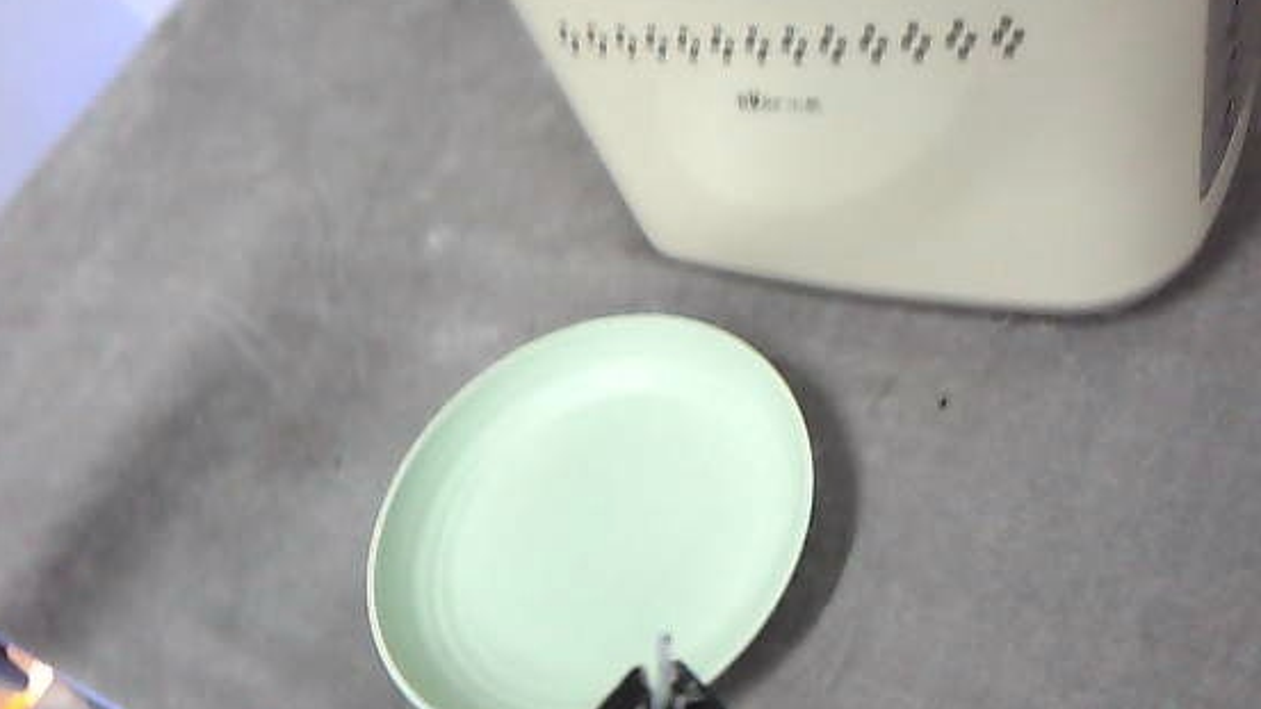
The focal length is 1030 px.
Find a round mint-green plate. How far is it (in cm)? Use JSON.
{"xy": [605, 498], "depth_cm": 44.1}
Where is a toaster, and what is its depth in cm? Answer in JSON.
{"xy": [958, 126], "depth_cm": 32.6}
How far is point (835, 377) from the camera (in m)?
0.435
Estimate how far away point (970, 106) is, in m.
0.317
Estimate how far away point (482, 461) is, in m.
0.469
